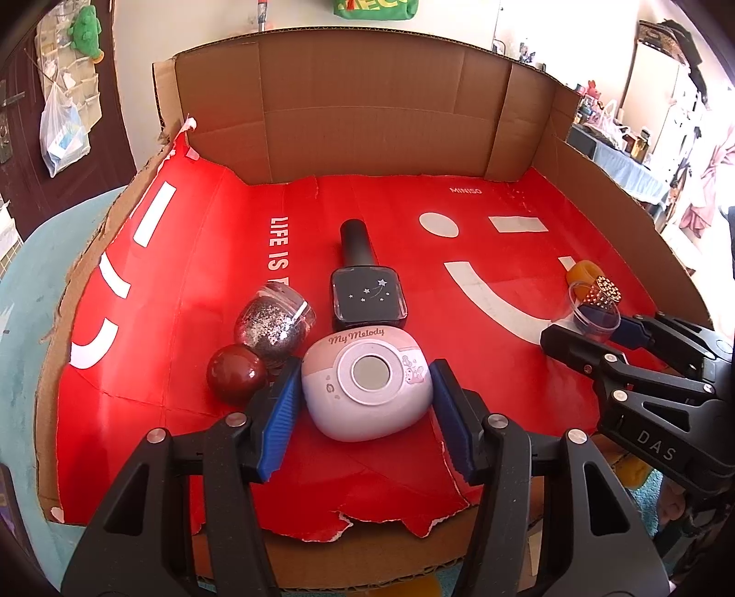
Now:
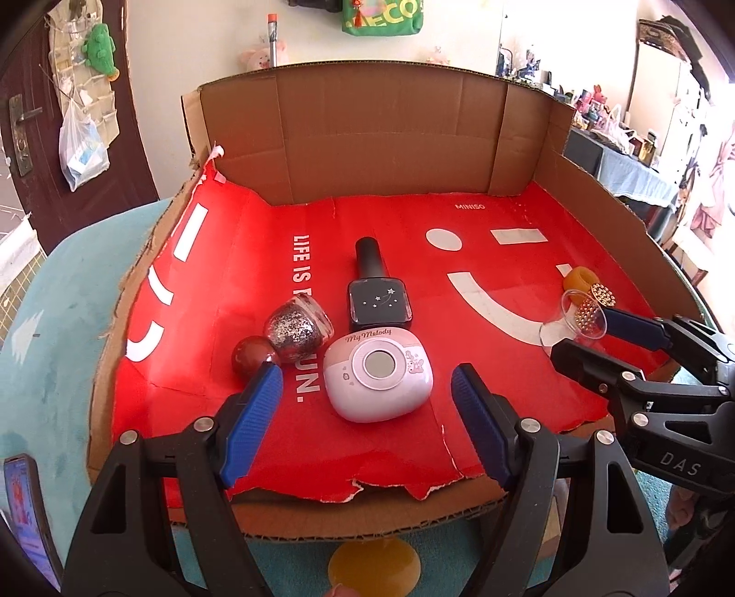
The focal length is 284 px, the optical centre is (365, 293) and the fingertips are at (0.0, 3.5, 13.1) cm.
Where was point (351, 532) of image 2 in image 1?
[341, 582]
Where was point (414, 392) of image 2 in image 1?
[412, 405]
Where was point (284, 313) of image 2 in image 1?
[257, 308]
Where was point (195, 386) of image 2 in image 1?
[152, 395]
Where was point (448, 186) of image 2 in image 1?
[443, 168]
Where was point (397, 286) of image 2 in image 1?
[388, 276]
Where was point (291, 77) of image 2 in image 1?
[276, 43]
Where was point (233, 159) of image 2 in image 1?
[207, 133]
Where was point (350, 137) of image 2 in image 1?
[338, 111]
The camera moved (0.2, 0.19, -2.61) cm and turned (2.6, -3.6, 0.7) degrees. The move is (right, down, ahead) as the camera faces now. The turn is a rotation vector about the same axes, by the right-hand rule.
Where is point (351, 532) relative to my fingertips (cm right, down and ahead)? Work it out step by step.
Match in image 1: (341, 582)
Lens distortion: too large to triangulate
Estimated depth: about 6.8 cm
Right of the camera: about -0.4 cm
Down from the camera: about 7.8 cm
From the fingertips = (right, down, depth) - fingertips = (-0.4, 7.8, 6.8) - (0.0, 3.5, 13.1) = (-0.4, 4.3, -6.3) cm
Would the fingertips close on that exact spot? no
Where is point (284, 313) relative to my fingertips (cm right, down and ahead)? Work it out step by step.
Match in image 1: (257, 308)
Lens distortion: too large to triangulate
Estimated depth: about 14.1 cm
Right of the camera = (x - centre x) * depth / focal length = (284 - 365) * 14.1 / 284 = -4.0 cm
Down from the camera = (y - centre y) * depth / focal length = (313 - 293) * 14.1 / 284 = 1.0 cm
From the fingertips = (right, down, depth) - fingertips = (-4.0, 1.0, 14.1) - (0.0, 3.5, 13.1) = (-4.0, -2.5, 1.0) cm
Would the fingertips close on that exact spot? no
